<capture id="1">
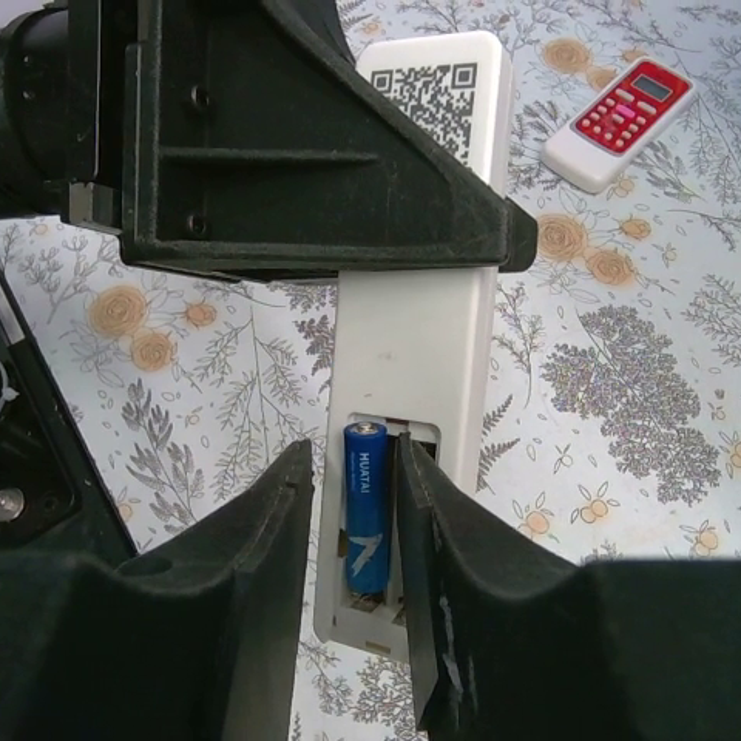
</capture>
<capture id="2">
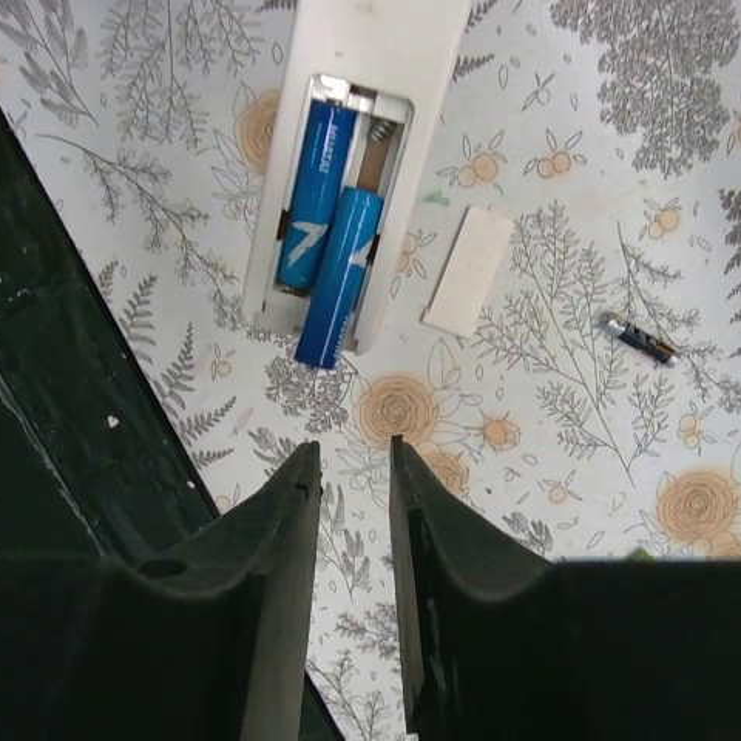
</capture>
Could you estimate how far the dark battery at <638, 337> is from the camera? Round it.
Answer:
12 inches
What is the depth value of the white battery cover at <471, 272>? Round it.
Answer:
12 inches
